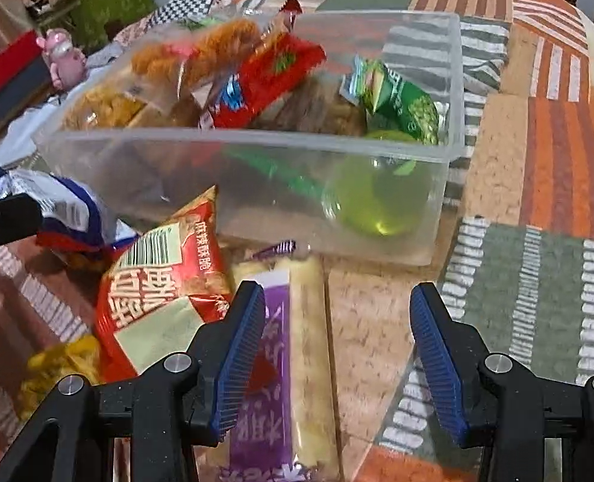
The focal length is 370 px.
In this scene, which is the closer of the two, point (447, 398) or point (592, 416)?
point (592, 416)

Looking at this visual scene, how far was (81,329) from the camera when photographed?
180mm

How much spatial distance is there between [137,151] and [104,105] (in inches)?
2.28

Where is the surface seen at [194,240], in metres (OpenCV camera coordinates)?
(-0.041, 0.000, 0.146)

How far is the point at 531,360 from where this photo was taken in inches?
4.89

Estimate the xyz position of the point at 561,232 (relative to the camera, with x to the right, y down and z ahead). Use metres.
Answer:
(0.136, -0.001, 0.158)

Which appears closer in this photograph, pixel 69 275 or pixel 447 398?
pixel 447 398

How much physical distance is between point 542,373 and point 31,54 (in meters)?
1.352

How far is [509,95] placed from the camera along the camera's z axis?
246mm

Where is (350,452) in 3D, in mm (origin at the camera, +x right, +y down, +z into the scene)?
(17, 78, 121)

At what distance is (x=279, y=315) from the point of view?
0.464 ft

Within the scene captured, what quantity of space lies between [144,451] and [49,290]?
0.205m

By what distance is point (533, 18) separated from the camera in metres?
0.292

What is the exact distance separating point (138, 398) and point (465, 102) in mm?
277

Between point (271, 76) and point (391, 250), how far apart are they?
105 millimetres

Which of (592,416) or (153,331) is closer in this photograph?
(592,416)

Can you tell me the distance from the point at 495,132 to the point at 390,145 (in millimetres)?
142

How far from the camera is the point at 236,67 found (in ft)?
0.613

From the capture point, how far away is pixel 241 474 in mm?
104

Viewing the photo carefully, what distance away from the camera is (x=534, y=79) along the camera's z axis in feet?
0.907

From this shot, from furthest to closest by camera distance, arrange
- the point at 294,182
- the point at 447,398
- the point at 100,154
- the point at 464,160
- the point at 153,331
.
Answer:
the point at 464,160 → the point at 100,154 → the point at 294,182 → the point at 153,331 → the point at 447,398

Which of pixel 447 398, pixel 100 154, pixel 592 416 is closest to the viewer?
pixel 592 416

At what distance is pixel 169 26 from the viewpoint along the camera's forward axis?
20.8 cm
